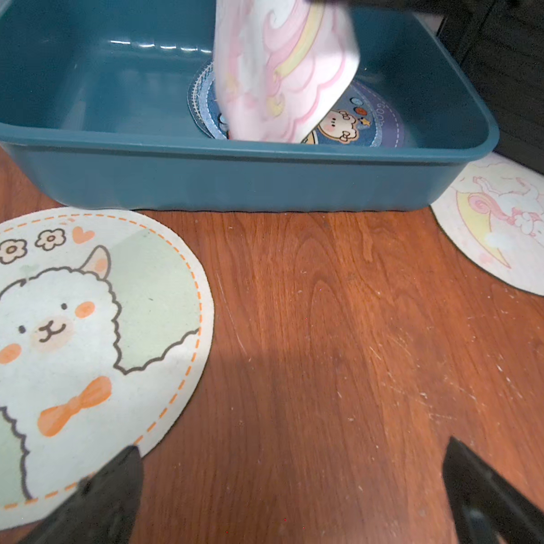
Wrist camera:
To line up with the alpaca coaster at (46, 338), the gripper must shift left.
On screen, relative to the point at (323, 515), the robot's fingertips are higher.
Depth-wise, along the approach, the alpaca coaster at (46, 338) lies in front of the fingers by 7.8 centimetres.
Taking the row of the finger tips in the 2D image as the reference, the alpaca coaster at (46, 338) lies above it.
